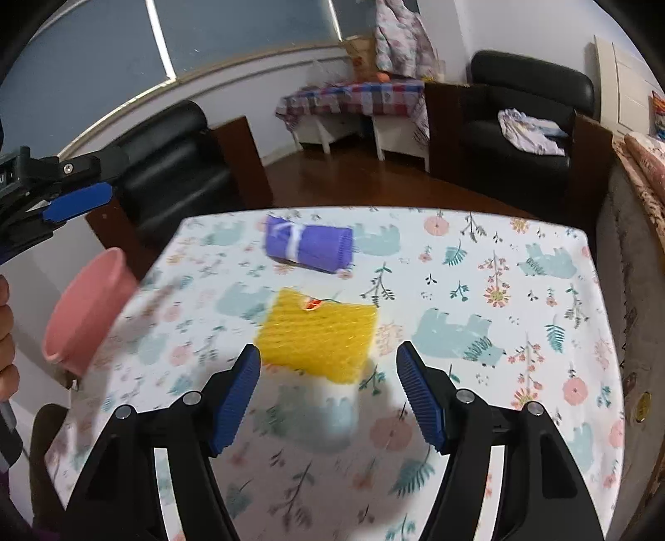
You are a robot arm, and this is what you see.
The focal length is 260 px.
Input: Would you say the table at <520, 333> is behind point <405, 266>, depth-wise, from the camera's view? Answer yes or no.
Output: no
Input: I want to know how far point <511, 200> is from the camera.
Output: around 92.6 cm
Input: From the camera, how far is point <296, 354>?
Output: around 16.1 cm
